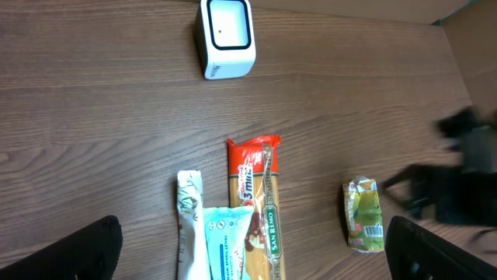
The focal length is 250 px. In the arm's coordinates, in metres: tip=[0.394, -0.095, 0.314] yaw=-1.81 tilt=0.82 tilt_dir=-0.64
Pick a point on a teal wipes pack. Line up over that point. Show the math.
Teal wipes pack: at (227, 221)
Going straight down, the gripper lands at: (165, 215)
Error right in the picture ≈ 0.086 m
Error up in the picture ≈ -0.006 m
Picture right, in the arm's axes = (cos(yaw), sin(yaw)) = (cos(-1.81), sin(-1.81)) = (-0.237, -0.972)
Picture up, in the arm's axes = (-sin(yaw), cos(yaw)) = (0.972, -0.237)
Move = error right × picture right + error up × picture up = 0.086 × (-0.237, -0.972) + (-0.006) × (0.972, -0.237) = (-0.026, -0.082) m
New position = tip + move = (0.394, -0.095) + (-0.026, -0.082) = (0.368, -0.177) m
Distance to move = √((-0.026)² + (-0.082)²) = 0.086 m
Already lined up (within 0.02 m)? 0.086 ≥ 0.02, so no
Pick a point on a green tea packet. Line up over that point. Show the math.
Green tea packet: at (363, 210)
Going straight down, the gripper lands at: (165, 215)
Error right in the picture ≈ 0.330 m
Error up in the picture ≈ 0.013 m
Picture right, in the arm's axes = (cos(yaw), sin(yaw)) = (cos(-1.81), sin(-1.81)) = (-0.237, -0.972)
Picture up, in the arm's axes = (-sin(yaw), cos(yaw)) = (0.972, -0.237)
Move = error right × picture right + error up × picture up = 0.330 × (-0.237, -0.972) + 0.013 × (0.972, -0.237) = (-0.066, -0.324) m
New position = tip + move = (0.394, -0.095) + (-0.066, -0.324) = (0.328, -0.419) m
Distance to move = √((-0.066)² + (-0.324)²) = 0.331 m
Already lined up (within 0.02 m)? 0.331 ≥ 0.02, so no
